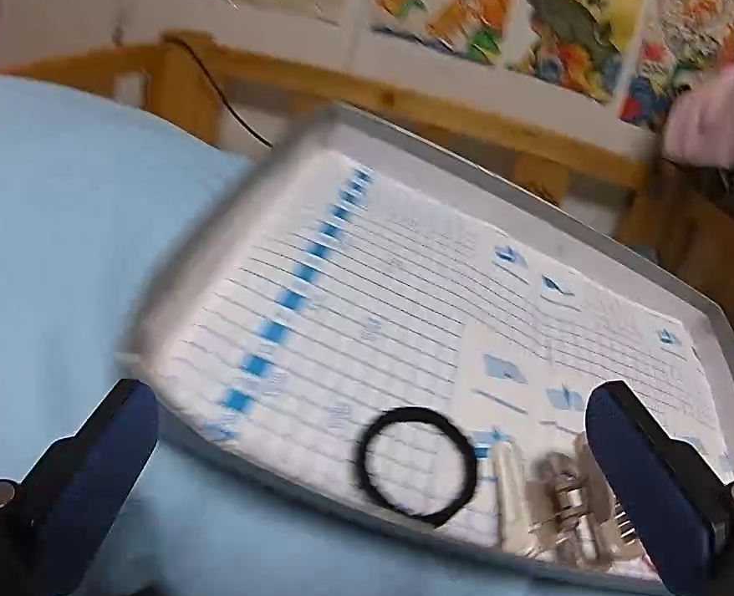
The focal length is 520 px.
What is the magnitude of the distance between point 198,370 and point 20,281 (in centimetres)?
8.6

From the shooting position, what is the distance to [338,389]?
21.4 cm

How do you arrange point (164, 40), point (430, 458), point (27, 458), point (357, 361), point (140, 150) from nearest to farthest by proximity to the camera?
1. point (27, 458)
2. point (430, 458)
3. point (357, 361)
4. point (140, 150)
5. point (164, 40)

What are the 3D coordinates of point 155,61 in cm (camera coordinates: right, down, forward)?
(-41.0, -44.3, 85.4)

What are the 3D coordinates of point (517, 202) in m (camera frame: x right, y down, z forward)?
(0.106, -0.066, 0.348)

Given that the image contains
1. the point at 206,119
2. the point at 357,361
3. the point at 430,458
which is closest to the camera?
the point at 430,458

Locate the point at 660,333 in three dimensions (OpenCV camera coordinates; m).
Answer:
(0.217, 0.032, 0.339)

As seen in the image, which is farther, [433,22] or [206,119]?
[206,119]

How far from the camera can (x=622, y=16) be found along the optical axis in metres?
0.815

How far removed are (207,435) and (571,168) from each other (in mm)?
958

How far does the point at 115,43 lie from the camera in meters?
0.974

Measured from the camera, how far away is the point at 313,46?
3.076ft

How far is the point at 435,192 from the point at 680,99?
760 millimetres

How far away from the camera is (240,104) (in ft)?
3.246

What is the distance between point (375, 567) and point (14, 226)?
20.6 centimetres

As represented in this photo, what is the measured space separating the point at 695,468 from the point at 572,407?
7.54 inches

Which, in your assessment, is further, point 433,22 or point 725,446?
point 433,22

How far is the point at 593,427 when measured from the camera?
4.22 inches

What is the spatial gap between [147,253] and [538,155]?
87.4 centimetres

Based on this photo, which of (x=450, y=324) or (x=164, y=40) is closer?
(x=450, y=324)

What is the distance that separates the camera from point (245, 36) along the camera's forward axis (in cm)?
94.1

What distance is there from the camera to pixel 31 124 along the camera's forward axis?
240 millimetres

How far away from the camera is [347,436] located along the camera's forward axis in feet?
0.658
